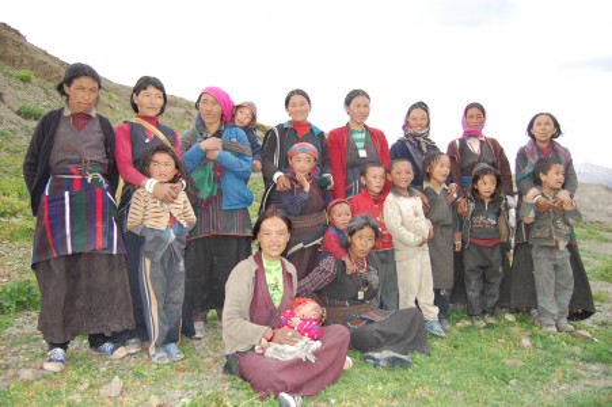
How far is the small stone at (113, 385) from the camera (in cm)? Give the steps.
Edge pixels: (102, 395), (121, 379)
Real size ≈ 21.0 cm
Size in the image = sqrt((121 - 102)^2 + (395 - 379)^2) = 25 px
Focal length ≈ 500 px
Distance from the camera = focal length * real size / size in the image = 500 * 21.0 / 25 = 420.0 cm
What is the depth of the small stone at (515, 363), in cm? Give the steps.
Edge pixels: (504, 363), (524, 363)
Real size ≈ 19.7 cm
Size in the image = 524 - 504 = 20 px
Distance from the camera = focal length * real size / size in the image = 500 * 19.7 / 20 = 492.5 cm
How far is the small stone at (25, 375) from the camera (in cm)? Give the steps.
Edge pixels: (18, 374), (35, 374)
Real size ≈ 15.6 cm
Size in the image = 35 - 18 = 17 px
Distance from the camera = focal length * real size / size in the image = 500 * 15.6 / 17 = 458.8 cm
